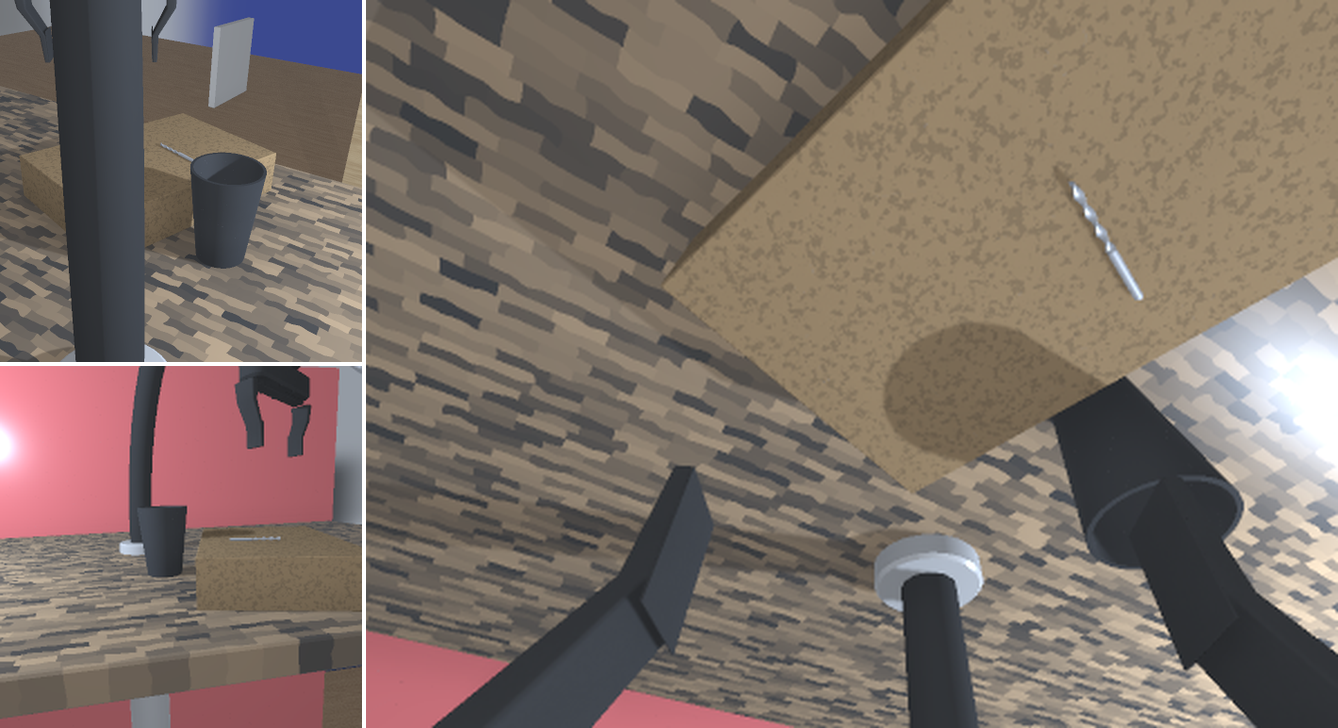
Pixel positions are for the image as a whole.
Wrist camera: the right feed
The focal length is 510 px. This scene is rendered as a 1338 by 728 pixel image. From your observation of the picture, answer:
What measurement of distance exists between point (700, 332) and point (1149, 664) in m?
0.581

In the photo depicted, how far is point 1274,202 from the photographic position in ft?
0.638

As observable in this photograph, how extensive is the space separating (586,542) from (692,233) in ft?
0.953

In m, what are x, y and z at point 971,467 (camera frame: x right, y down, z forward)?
(0.086, 0.074, 0.357)

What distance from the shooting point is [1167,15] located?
162 millimetres

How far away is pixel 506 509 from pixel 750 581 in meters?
0.197

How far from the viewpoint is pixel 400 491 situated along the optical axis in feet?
1.247

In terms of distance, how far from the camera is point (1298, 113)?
0.177m

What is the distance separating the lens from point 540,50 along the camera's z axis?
22.1 cm

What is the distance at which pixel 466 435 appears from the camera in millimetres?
347

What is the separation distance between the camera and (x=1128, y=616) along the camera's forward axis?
0.472m

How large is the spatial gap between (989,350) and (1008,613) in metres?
0.347

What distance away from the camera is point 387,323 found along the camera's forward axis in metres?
0.298

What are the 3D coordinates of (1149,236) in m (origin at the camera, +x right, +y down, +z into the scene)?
(0.120, -0.051, 0.203)

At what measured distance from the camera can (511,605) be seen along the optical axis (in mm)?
469

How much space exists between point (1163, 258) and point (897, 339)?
0.116 m

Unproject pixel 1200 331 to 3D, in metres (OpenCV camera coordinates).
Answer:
(0.160, -0.015, 0.227)
